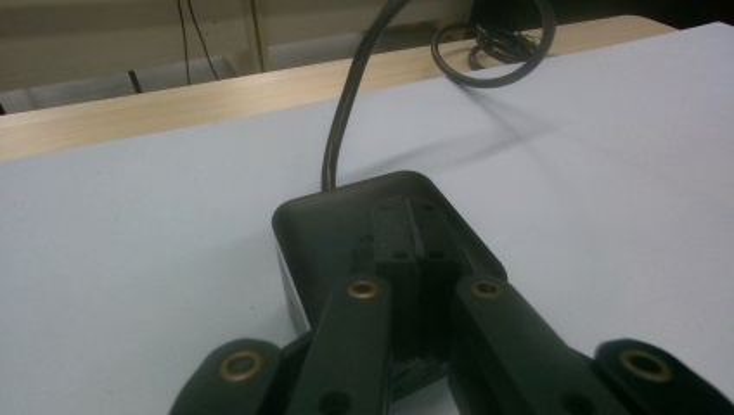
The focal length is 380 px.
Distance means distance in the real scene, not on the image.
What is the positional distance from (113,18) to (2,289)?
119.1 centimetres

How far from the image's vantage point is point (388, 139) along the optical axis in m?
0.252

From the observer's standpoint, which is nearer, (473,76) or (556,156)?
(556,156)

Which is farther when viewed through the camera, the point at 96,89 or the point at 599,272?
the point at 96,89

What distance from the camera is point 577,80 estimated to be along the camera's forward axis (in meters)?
0.328

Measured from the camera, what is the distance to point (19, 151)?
0.258m

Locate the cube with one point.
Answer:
(338, 234)

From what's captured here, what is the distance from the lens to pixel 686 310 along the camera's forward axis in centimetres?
17.2

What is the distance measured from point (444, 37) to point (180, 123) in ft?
0.905

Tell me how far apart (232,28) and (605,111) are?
1.230 metres

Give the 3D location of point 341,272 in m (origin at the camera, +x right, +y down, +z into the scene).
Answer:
(-0.006, 0.016, 0.093)

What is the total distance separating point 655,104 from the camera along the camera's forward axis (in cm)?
30.7

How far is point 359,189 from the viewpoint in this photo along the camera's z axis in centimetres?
13.4

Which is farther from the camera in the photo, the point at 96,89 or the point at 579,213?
the point at 96,89

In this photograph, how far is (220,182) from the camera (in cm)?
21.6

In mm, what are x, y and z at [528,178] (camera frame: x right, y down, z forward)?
(100, -18, 231)

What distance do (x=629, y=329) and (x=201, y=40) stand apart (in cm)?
135.6

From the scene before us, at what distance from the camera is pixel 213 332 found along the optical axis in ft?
0.504
